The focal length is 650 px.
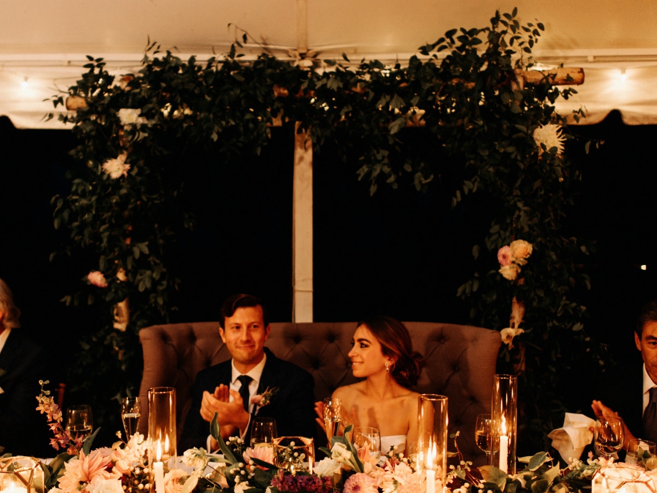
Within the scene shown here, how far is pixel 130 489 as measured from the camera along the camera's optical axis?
1.56m

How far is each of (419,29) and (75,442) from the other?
2.51 metres

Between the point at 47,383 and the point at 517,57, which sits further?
the point at 517,57

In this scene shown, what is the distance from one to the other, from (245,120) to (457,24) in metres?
1.20

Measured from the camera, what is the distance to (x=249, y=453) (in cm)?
165

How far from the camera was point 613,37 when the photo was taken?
3.39 metres

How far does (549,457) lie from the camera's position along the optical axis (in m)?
1.71

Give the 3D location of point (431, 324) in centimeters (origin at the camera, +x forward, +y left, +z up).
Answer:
(344, -54, -41)

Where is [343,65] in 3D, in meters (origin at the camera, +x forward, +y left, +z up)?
(3.60, -0.08, 1.00)

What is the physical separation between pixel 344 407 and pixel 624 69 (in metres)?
2.44

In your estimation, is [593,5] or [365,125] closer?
[593,5]

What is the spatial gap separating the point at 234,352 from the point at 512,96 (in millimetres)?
1964

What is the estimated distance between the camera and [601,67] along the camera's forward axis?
3638 millimetres

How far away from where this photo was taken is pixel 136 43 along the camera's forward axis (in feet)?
11.3

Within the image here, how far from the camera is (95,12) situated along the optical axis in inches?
119

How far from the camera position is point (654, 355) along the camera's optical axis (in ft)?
9.49

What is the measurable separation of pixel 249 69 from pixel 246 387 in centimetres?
170

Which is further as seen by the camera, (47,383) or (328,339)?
(328,339)

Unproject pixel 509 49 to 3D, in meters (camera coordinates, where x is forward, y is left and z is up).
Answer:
(3.46, -0.95, 1.03)

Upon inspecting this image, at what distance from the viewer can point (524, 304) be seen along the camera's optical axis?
3602 mm

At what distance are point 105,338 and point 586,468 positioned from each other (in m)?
2.77
